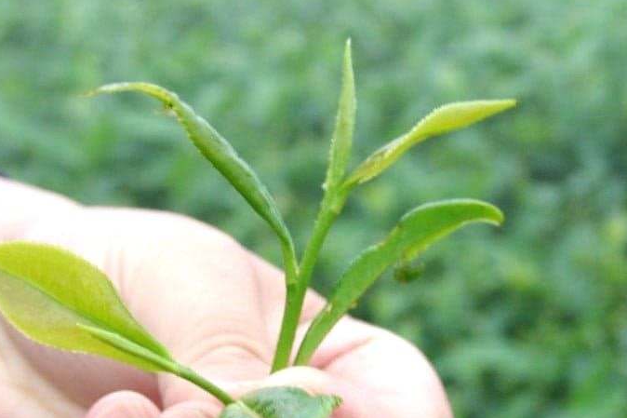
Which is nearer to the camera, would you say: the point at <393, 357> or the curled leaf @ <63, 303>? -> the curled leaf @ <63, 303>
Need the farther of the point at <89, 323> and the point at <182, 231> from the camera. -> the point at <182, 231>
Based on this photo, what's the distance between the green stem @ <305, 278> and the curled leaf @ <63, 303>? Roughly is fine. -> 4 centimeters
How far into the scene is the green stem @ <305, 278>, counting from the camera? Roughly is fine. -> 28 centimeters
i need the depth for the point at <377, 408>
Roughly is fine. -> 32 centimeters
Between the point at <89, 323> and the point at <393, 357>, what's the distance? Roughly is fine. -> 8 centimeters
